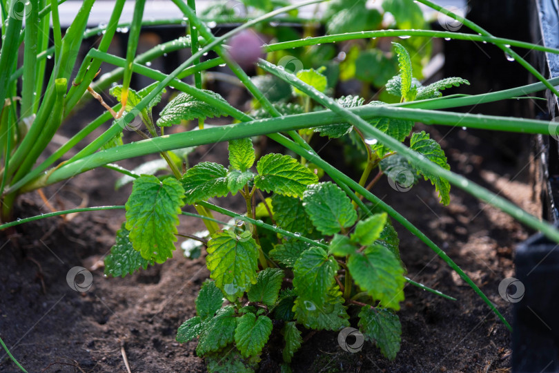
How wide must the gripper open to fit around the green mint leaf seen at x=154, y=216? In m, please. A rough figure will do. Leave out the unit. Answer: 0.03
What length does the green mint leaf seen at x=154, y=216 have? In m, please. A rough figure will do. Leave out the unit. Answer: 0.04
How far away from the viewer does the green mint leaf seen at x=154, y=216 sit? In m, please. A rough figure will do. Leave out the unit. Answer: 0.39
